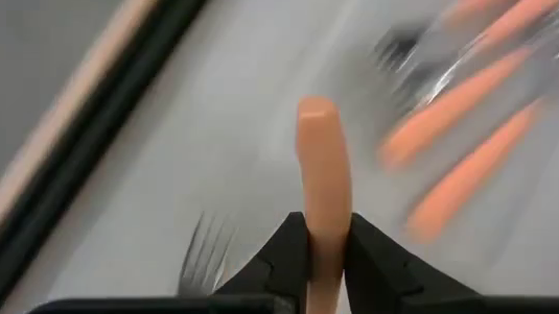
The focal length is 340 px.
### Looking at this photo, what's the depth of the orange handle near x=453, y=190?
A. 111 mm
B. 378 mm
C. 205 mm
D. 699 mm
C

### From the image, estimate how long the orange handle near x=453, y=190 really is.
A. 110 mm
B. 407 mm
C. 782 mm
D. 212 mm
A

